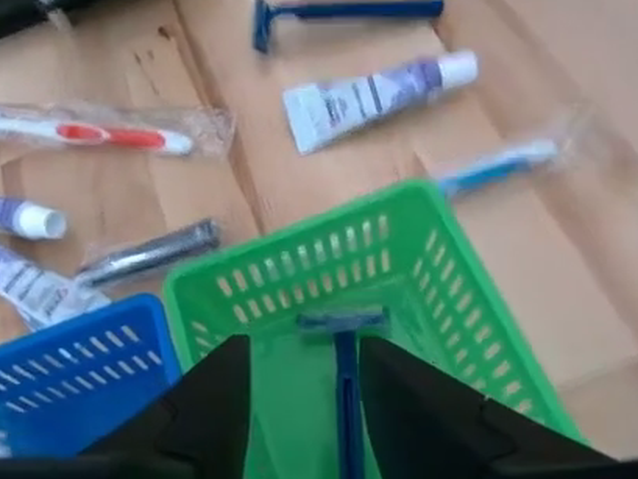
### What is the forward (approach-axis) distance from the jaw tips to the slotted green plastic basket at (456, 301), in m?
0.082 m.

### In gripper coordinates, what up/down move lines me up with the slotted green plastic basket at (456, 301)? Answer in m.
Down: 0.020 m.

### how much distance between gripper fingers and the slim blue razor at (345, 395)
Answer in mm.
115 mm.

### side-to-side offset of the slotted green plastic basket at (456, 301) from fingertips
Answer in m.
Right: 0.064 m.

